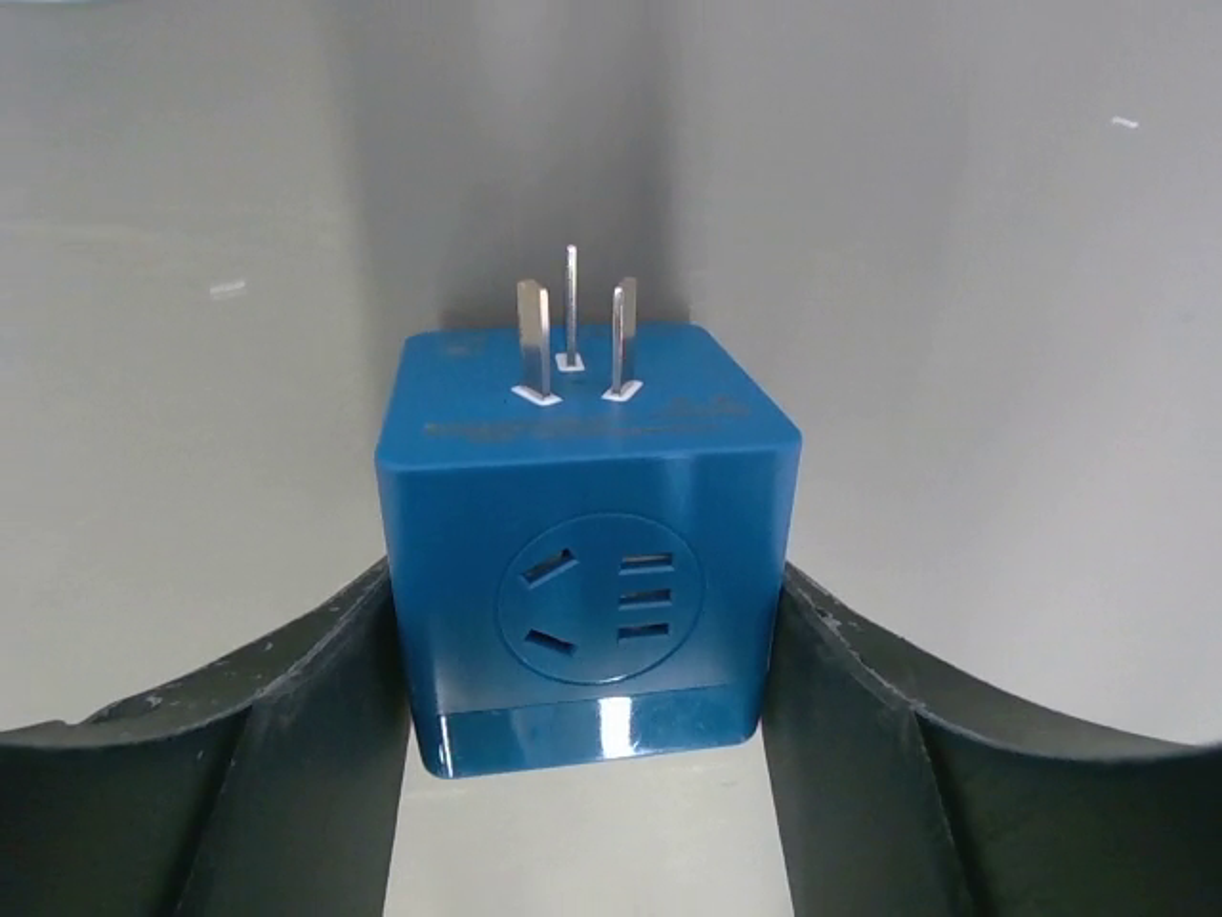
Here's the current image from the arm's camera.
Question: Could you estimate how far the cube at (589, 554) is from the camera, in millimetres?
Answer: 106 millimetres

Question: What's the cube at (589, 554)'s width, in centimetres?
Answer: 5.7 centimetres

